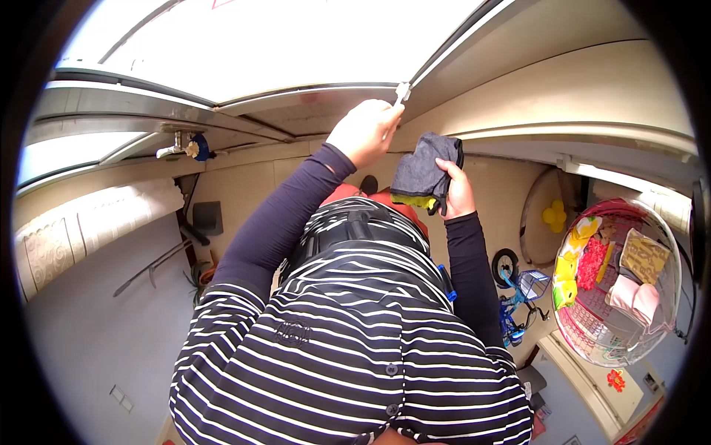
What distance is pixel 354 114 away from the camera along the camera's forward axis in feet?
1.026

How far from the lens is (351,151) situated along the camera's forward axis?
0.319 m

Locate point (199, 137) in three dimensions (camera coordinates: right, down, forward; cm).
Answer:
(-47.6, -27.6, 50.7)

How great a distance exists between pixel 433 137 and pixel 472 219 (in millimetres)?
183

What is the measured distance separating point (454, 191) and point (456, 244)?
0.320 ft

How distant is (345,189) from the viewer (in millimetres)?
612

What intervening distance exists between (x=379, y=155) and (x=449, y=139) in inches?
7.21

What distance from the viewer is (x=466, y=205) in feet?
1.214

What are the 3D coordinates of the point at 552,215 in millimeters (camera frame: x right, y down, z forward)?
(1615, -136, 1407)

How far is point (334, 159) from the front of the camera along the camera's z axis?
321mm

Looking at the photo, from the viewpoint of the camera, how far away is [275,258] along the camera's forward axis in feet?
1.099

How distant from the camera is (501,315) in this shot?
149.3 cm

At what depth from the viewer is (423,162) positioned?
15.82 inches

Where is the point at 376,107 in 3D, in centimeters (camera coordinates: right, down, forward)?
(2.4, -18.8, 30.9)

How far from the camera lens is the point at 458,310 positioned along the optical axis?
40.7 cm

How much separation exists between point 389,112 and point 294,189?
0.186 metres

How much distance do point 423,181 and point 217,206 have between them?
54.60 inches
